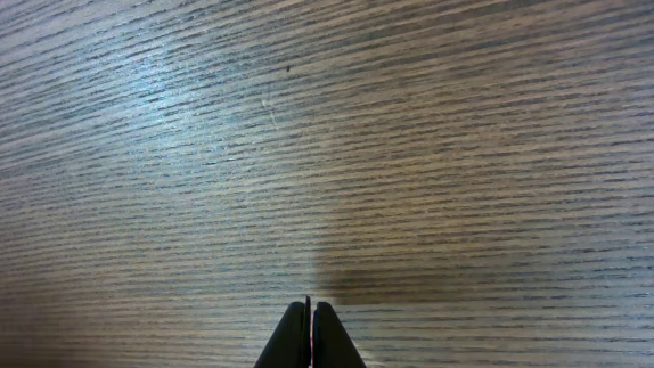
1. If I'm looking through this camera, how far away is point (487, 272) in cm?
Approx. 9.7 centimeters.
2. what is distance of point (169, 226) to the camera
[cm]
Approx. 11.6 centimeters.
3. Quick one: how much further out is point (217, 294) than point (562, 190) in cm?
Approx. 3.0 centimeters.
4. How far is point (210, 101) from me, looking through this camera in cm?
Approx. 10.3 centimeters.
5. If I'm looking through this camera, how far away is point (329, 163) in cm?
Approx. 10.0 centimeters.
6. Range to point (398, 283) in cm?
Approx. 10.3 centimeters.
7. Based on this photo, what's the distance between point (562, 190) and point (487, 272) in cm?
Approx. 2.7 centimeters.
